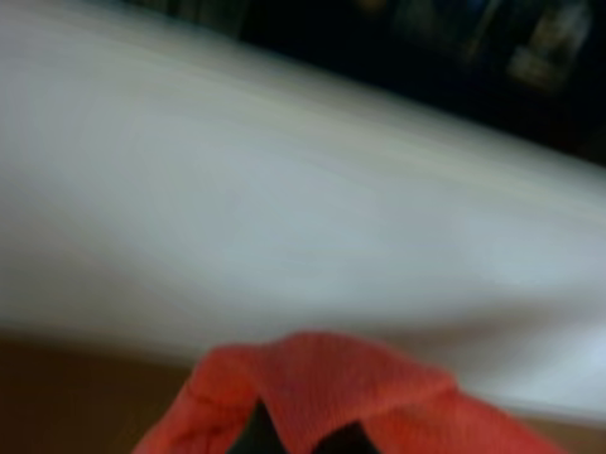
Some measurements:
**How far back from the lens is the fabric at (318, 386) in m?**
0.075

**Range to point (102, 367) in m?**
0.495

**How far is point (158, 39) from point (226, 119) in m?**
0.072

